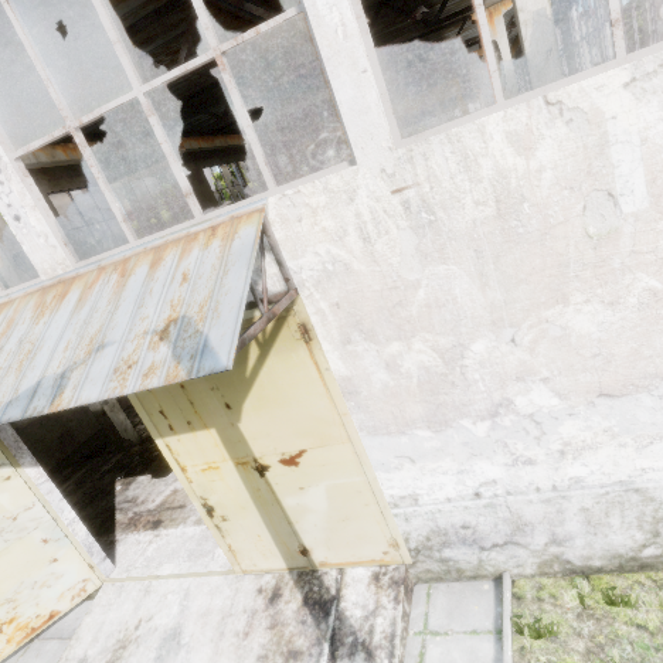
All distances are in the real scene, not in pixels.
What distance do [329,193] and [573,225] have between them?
2209 millimetres

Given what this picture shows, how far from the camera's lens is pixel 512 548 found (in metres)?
5.44

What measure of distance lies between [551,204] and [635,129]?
79 cm

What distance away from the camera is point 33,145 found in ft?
17.0

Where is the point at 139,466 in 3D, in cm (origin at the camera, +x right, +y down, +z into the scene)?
(-482, 346, 1204)

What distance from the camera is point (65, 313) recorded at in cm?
500

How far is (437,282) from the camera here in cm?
434

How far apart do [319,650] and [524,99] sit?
649 centimetres

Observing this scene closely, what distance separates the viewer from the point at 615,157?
348 centimetres

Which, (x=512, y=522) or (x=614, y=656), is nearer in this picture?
(x=614, y=656)

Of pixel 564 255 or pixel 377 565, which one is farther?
pixel 377 565

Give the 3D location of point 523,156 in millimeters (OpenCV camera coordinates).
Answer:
(1621, -1466, 3680)

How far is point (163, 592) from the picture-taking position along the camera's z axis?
751 centimetres

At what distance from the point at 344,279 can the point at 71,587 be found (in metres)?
7.34

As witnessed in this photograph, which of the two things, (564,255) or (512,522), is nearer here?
(564,255)

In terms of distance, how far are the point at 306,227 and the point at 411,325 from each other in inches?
56.3

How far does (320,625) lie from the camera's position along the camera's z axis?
5.91 meters

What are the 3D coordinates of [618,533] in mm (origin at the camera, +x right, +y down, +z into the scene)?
(3315, 2329, 4912)

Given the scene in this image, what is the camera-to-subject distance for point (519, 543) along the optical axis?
17.6 ft

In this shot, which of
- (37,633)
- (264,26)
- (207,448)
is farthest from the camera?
(37,633)

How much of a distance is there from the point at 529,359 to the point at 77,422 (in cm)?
1518

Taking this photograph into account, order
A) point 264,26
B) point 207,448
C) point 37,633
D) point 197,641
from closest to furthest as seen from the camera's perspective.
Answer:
point 264,26
point 207,448
point 197,641
point 37,633

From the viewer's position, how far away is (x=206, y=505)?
21.8ft
